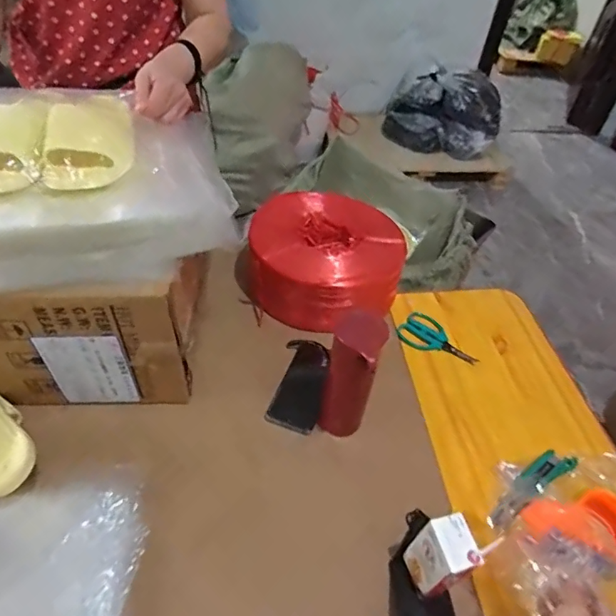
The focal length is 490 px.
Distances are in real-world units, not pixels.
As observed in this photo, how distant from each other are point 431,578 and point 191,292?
44.7 cm

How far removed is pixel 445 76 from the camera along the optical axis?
209.0 cm

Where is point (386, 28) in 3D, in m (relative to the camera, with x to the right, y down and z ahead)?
(0.333, -1.179, 2.052)

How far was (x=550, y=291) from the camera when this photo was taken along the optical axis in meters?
1.721

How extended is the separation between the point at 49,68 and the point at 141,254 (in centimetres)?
52.5

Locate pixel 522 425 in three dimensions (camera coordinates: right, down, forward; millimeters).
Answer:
(349, 191, 789)

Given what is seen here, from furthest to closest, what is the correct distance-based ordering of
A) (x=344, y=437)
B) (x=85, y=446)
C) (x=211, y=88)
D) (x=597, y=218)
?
1. (x=597, y=218)
2. (x=211, y=88)
3. (x=344, y=437)
4. (x=85, y=446)

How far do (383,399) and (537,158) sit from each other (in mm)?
2049

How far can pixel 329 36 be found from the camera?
6.729ft

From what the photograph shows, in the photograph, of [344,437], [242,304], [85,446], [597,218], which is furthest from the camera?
[597,218]

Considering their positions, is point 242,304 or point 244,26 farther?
point 244,26

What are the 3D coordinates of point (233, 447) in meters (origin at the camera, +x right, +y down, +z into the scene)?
(-0.115, 0.215, 0.751)

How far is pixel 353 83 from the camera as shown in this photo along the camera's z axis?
2189mm

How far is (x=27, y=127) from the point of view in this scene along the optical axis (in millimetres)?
622

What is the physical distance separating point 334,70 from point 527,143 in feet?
3.447

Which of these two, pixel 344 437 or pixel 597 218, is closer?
pixel 344 437

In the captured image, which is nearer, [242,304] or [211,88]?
[242,304]

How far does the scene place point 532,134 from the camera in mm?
2495

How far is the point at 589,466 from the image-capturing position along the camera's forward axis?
0.702 metres

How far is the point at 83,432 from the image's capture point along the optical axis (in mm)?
690

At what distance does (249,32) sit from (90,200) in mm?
1677

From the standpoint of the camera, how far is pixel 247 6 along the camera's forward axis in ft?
6.192

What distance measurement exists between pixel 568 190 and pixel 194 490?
2072 millimetres
